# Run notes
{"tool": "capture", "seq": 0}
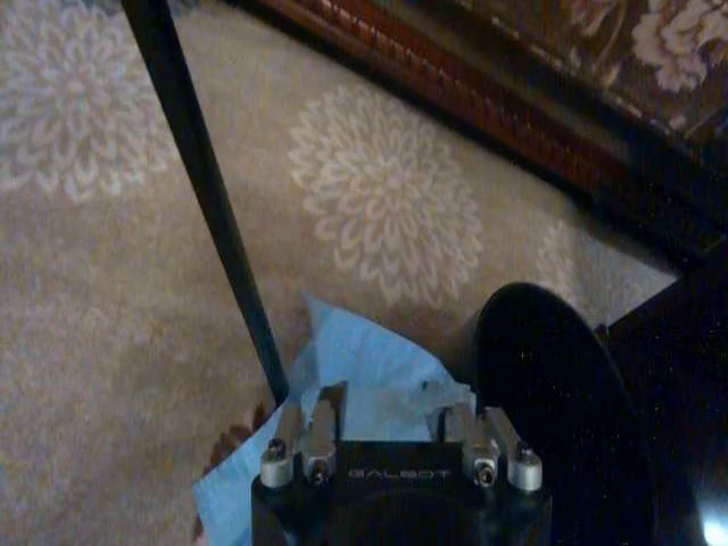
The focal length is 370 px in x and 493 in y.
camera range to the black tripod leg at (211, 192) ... 269 mm
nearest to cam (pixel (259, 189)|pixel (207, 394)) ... Pixel (207, 394)
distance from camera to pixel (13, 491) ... 366 mm
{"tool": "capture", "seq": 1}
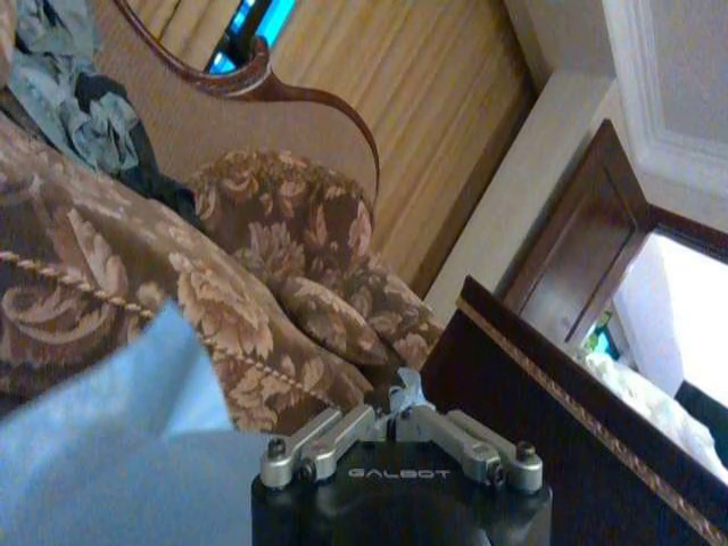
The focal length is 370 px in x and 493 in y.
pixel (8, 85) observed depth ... 814 mm
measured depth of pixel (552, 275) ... 2402 mm
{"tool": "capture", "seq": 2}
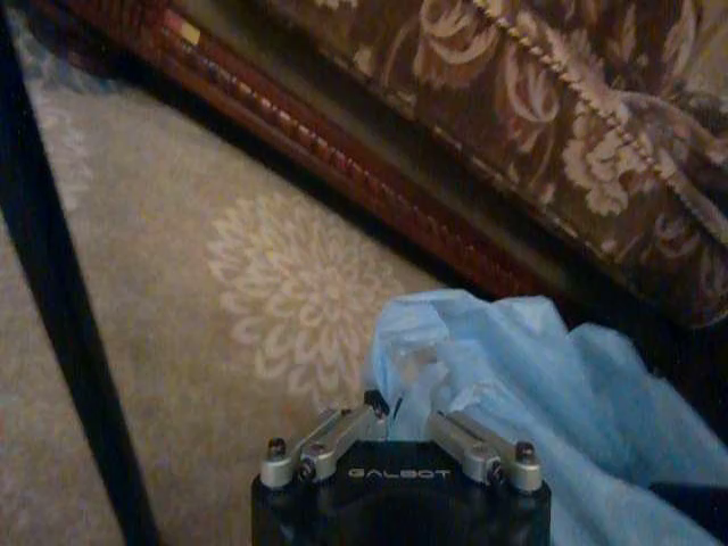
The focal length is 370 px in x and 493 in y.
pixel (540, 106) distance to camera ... 655 mm
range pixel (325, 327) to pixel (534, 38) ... 514 mm
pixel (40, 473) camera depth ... 317 mm
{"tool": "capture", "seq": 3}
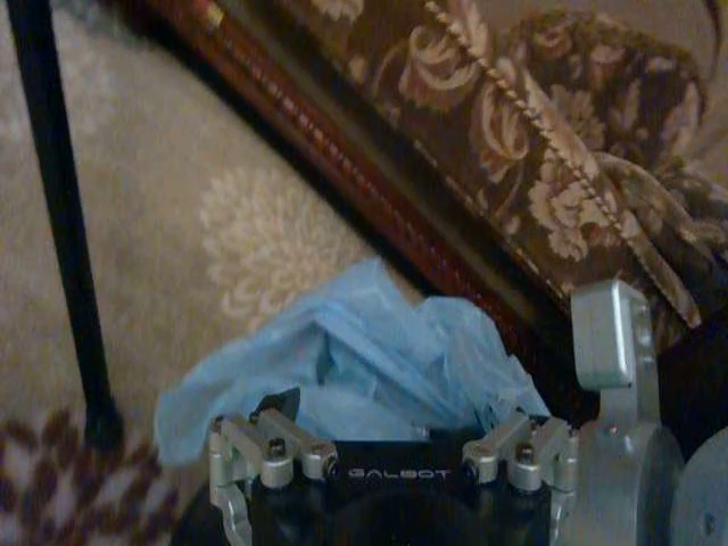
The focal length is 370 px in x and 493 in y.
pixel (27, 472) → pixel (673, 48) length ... 1862 mm
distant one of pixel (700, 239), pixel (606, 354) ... Pixel (700, 239)
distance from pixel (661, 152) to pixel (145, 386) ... 1715 mm
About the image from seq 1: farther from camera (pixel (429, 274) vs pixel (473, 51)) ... Pixel (429, 274)
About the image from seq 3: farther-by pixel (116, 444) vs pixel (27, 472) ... 59 mm
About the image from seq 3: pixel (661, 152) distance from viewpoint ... 1379 mm
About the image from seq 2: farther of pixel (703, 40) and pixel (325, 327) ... Pixel (703, 40)
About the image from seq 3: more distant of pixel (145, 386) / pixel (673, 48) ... Pixel (673, 48)
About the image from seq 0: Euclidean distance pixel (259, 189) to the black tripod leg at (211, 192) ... 393 mm
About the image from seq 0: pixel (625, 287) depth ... 1020 mm
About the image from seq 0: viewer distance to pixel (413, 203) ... 796 mm
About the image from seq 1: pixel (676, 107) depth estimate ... 2536 mm
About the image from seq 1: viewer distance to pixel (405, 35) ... 2537 mm
